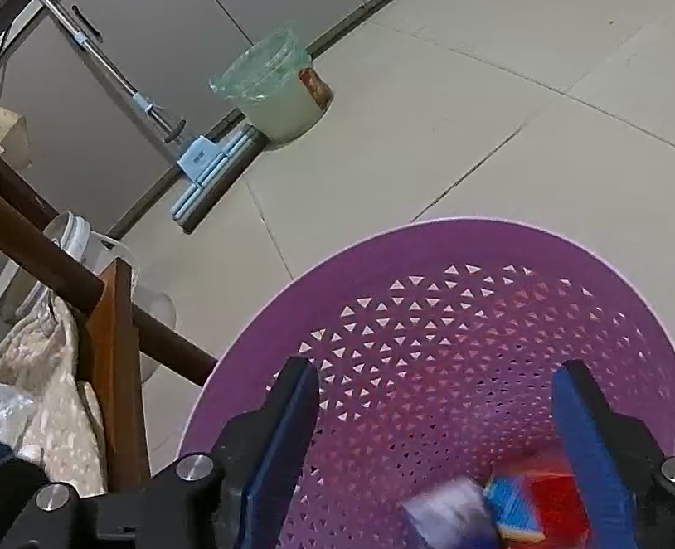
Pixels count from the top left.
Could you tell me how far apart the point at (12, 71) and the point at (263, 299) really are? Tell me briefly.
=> Straight line: 1084 mm.
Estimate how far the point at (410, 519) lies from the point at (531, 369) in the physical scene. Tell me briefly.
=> Looks like 130 mm.
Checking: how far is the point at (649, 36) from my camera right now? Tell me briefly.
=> I'd estimate 770 mm.
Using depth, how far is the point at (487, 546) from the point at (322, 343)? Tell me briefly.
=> approx 186 mm
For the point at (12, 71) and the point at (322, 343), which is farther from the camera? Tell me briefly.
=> The point at (12, 71).
